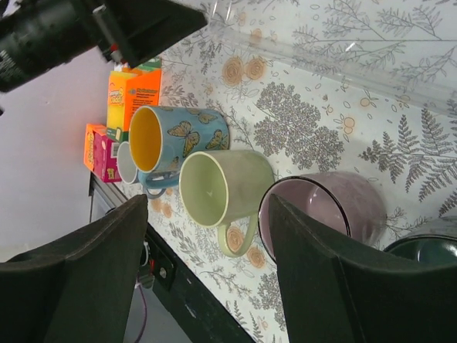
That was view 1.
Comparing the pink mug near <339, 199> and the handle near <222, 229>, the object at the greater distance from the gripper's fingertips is the handle.
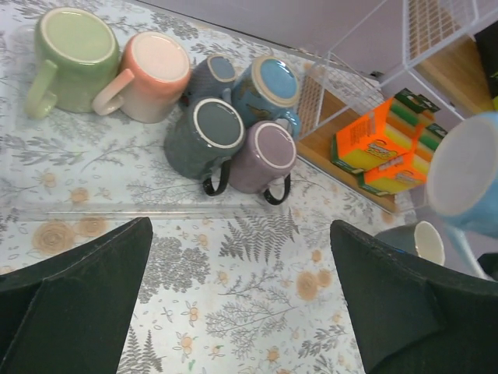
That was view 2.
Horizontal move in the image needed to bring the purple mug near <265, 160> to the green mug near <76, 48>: left.
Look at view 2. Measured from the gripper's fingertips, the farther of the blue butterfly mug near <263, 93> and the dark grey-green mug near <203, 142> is the blue butterfly mug.
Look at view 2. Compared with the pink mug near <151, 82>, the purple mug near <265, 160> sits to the right in the photo.
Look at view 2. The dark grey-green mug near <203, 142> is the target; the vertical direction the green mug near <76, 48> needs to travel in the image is down.
